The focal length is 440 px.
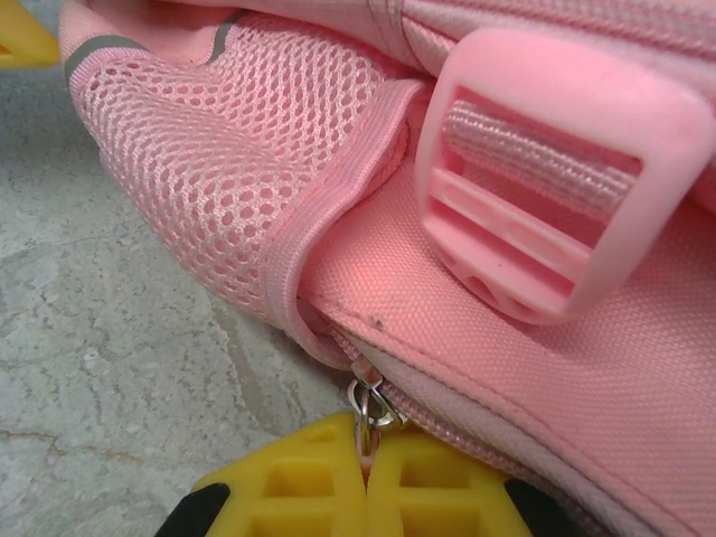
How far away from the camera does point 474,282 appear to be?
0.068 m

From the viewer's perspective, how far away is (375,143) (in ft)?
0.243

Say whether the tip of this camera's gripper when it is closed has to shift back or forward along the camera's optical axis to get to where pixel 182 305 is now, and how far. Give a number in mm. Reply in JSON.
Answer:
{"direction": "forward", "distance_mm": 44}

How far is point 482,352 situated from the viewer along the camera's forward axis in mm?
64

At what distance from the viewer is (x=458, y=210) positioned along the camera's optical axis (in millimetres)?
64

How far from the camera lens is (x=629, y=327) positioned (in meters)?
0.065

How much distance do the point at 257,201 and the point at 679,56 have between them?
61mm

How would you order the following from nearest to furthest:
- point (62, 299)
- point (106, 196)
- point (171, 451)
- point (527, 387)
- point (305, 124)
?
point (527, 387) → point (305, 124) → point (171, 451) → point (62, 299) → point (106, 196)

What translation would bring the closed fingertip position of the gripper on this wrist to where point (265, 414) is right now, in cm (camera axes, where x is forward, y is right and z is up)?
(2.2, -2.6, -0.3)

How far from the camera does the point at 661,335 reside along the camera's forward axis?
6.3cm

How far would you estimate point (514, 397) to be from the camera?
2.41 inches

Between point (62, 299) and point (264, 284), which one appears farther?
point (62, 299)

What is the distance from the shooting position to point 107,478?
99 millimetres

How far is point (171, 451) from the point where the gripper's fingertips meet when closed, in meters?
0.049

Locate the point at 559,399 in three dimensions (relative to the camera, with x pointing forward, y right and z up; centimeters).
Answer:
(6.2, 2.8, -1.9)

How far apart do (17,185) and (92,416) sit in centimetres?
11.4

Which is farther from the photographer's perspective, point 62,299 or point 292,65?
point 62,299

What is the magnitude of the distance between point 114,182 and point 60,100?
0.084 meters

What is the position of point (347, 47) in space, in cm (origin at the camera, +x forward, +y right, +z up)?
(8.5, -0.2, 4.3)

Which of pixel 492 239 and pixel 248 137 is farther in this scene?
pixel 248 137

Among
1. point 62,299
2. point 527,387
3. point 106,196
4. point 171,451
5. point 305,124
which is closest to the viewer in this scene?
point 527,387

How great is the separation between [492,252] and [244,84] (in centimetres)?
6.4

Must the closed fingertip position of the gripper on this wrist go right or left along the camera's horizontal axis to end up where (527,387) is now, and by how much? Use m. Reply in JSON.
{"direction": "right", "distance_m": 0.023}

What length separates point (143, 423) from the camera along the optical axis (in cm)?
10.9

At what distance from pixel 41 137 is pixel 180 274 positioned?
4.49 inches

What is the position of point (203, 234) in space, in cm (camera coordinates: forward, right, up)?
(7.7, -2.8, 0.6)

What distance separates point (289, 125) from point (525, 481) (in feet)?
0.240
